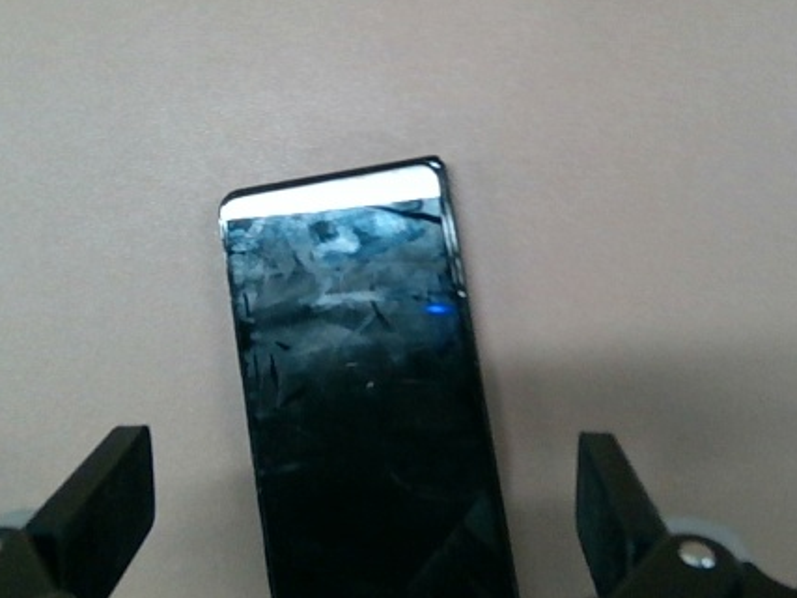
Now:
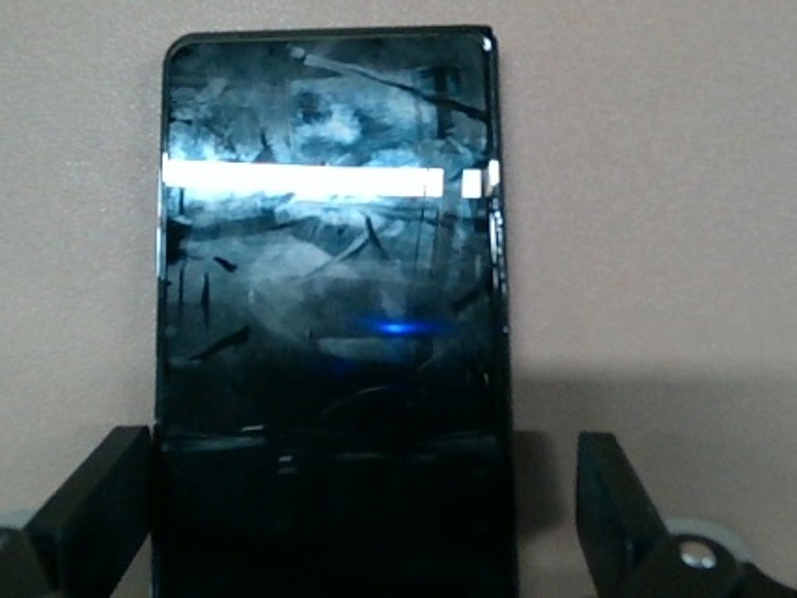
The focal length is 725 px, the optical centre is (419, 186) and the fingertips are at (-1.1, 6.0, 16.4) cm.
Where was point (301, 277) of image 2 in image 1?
[334, 348]
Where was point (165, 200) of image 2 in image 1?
[235, 307]
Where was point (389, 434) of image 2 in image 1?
[411, 446]
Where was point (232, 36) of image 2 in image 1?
[262, 188]
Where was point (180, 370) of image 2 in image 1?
[263, 420]
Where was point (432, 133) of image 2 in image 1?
[408, 237]
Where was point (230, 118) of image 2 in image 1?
[270, 246]
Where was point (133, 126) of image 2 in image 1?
[203, 255]
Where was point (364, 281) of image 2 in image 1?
[376, 344]
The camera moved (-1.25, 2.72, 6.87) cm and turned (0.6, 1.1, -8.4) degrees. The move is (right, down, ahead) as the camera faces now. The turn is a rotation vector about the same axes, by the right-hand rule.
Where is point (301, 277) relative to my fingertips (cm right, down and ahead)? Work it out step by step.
Match in image 1: (334, 348)
Lens distortion: small
Corrected for the turn = (334, 348) rotated by (-0.6, -1.1, 8.4) degrees = (296, 341)
Shift in y = 341 − 277 = 64 px
Pixels from centre = 341 − 186 = 155 px
Depth = (focal length × move down − pixels from centre × move ahead) ÷ shift = (725 × 2.72 − 155 × 6.87) ÷ 64 = (1972 − 1064.85) ÷ 64 = 907.15 ÷ 64 = 14.2 cm
Right of the camera = (x − centre x) × depth ÷ focal length = (301 − 419) × 14.2 ÷ 725 = -2.3 cm
Down from the camera = (y − centre y) × depth ÷ focal length = (277 − 186) × 14.2 ÷ 725 = 1.8 cm
Offset = (right, down, depth) − fingertips = (-2.3, 1.8, 14.2) − (-1.1, 6.0, 16.4) = (-1.2, -4.2, -2.2) cm
Between the fingers? no
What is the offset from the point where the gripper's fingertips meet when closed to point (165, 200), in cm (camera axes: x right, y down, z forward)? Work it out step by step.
Match in image 1: (235, 307)
Lens distortion: small
Corrected for the turn = (235, 307) rotated by (-0.6, -1.1, 8.4) degrees = (203, 286)
Shift in y = 286 − 200 = 86 px
Pixels from centre = 286 − 186 = 100 px
Depth = (focal length × move down − pixels from centre × move ahead) ÷ shift = (725 × 2.72 − 100 × 6.87) ÷ 86 = (1972 − 687) ÷ 86 = 1285 ÷ 86 = 14.9 cm
Right of the camera = (x − centre x) × depth ÷ focal length = (165 − 419) × 14.9 ÷ 725 = -5.2 cm
Down from the camera = (y − centre y) × depth ÷ focal length = (200 − 186) × 14.9 ÷ 725 = 0.3 cm
Offset = (right, down, depth) − fingertips = (-5.2, 0.3, 14.9) − (-1.1, 6.0, 16.4) = (-4.1, -5.7, -1.5) cm
Between the fingers? no
